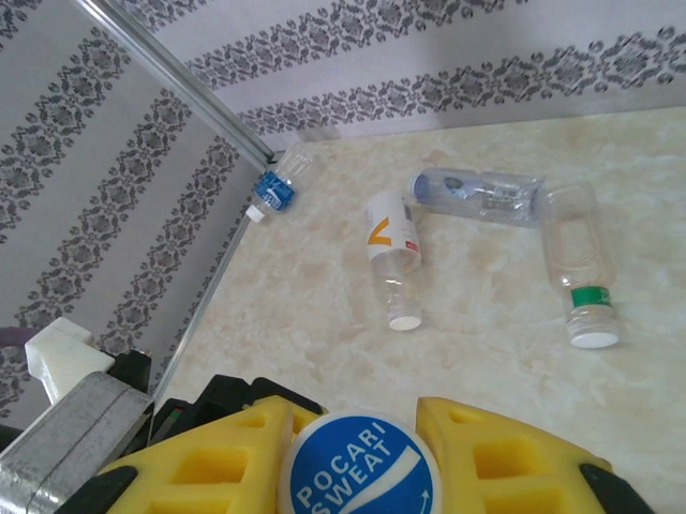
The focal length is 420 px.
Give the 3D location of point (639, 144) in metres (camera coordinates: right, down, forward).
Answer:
(0.336, -0.133, 0.473)

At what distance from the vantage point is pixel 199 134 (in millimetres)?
841

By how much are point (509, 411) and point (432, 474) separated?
399 millimetres

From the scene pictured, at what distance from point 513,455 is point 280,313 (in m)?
0.613

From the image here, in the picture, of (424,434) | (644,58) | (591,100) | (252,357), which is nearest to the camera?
(424,434)

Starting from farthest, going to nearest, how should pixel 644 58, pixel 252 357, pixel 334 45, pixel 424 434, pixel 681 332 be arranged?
pixel 252 357 > pixel 334 45 > pixel 644 58 > pixel 681 332 > pixel 424 434

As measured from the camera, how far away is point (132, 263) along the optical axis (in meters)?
0.770

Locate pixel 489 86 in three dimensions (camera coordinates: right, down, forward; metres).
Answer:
(0.191, -0.230, 0.549)

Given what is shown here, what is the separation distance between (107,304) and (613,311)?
760 mm

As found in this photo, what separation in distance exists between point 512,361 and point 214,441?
1.400 ft

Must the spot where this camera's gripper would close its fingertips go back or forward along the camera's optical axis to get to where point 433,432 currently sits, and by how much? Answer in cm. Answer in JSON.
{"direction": "back", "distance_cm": 1.7}

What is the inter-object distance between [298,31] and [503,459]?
0.638 meters

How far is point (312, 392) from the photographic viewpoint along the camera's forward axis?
564mm

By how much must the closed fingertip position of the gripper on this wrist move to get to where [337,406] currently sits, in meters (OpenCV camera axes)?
(-0.008, 0.148, 0.438)

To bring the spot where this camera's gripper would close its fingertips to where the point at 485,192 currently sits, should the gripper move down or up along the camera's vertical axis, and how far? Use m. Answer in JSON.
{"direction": "up", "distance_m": 0.117}

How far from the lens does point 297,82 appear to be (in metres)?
0.697

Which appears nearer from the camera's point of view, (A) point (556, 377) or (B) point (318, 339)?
(A) point (556, 377)

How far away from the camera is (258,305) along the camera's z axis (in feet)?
2.316

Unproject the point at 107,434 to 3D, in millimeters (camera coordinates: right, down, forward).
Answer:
(-72, 53, 128)

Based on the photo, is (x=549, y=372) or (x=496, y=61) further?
(x=496, y=61)

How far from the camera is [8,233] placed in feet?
2.057

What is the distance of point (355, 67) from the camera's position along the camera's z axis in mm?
614

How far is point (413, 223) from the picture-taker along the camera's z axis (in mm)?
559

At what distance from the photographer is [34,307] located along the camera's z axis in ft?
2.174

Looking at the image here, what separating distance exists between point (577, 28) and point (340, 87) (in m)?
0.340

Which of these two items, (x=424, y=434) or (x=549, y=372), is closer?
(x=424, y=434)

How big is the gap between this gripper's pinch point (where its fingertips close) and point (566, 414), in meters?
0.380
